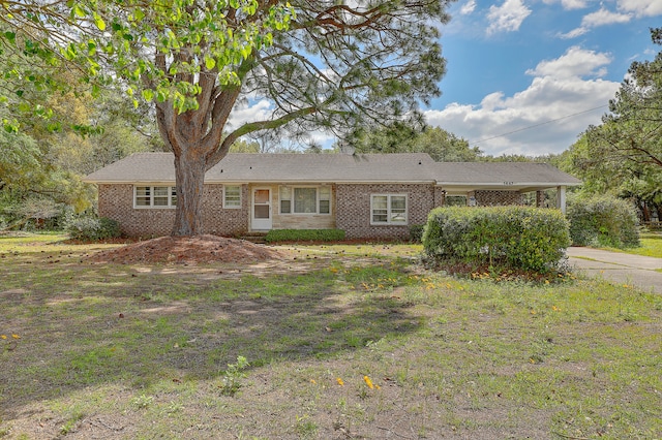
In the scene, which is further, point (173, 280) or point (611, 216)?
point (611, 216)

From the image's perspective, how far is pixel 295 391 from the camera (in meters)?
2.94

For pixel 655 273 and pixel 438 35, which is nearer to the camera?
pixel 655 273

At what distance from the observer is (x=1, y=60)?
4.64 m

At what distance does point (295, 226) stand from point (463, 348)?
16698 mm

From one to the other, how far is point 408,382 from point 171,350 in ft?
7.19

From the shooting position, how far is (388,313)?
520 cm

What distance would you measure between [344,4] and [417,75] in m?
2.77

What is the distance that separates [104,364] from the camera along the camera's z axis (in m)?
3.40

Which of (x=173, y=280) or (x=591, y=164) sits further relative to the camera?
(x=591, y=164)

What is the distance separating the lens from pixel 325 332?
439 centimetres

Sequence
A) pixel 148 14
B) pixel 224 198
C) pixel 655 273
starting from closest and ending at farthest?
pixel 148 14
pixel 655 273
pixel 224 198

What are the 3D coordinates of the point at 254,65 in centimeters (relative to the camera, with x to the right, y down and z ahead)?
(-186, -378, 973)

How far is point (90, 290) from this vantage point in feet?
21.2

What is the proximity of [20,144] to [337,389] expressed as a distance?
21.9m

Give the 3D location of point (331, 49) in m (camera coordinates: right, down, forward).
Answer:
(0.01, -4.85, 11.29)

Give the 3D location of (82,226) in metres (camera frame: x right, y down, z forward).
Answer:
(-11.12, 0.30, 17.83)

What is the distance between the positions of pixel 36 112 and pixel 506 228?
309 inches

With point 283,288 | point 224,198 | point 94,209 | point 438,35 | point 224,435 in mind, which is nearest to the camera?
point 224,435

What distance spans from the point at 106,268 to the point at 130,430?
25.2 feet

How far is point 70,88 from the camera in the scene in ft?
17.5

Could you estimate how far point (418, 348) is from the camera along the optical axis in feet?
12.7

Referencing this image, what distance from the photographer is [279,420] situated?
8.38 ft
